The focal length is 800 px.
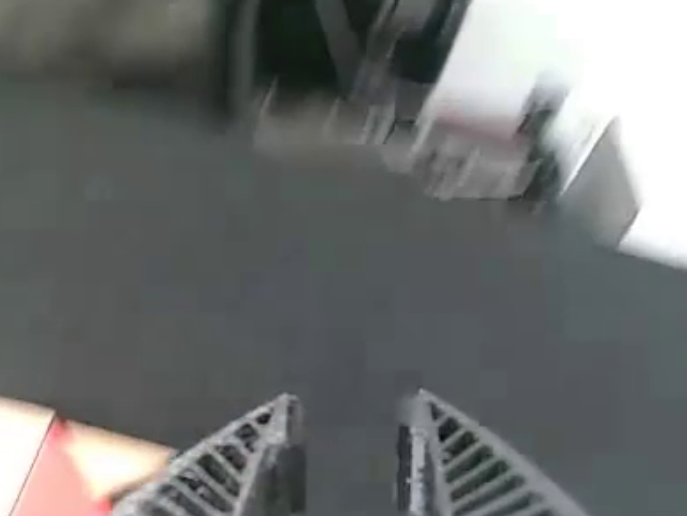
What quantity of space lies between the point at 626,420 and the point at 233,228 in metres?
0.230

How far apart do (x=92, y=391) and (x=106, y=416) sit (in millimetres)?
13

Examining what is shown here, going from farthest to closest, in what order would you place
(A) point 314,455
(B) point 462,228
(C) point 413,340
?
(B) point 462,228 > (C) point 413,340 > (A) point 314,455

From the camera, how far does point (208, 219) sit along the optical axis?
42.9 cm

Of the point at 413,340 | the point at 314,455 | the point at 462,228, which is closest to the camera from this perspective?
the point at 314,455

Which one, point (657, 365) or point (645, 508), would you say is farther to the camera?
point (657, 365)

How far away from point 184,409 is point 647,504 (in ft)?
0.735

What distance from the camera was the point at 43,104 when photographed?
1.485 feet

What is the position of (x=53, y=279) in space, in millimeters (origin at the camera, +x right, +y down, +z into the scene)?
(-136, 10, 378)

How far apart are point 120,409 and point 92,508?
4.4cm

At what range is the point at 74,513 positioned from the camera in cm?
31.1

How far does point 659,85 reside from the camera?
128.1 centimetres

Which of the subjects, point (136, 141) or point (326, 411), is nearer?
point (326, 411)

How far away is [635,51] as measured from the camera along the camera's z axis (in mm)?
1273

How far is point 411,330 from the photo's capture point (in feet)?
1.362

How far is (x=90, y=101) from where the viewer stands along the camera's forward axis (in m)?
0.464

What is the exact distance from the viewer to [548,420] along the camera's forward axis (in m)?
0.400

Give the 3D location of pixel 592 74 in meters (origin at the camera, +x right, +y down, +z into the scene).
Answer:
(0.414, -0.304, 1.331)

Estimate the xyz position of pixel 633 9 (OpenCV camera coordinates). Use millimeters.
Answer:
(444, -381, 1232)

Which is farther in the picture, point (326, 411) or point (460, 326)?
point (460, 326)

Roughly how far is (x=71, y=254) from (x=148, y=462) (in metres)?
0.116

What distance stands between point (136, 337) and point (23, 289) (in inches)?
2.21

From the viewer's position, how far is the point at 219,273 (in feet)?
1.332
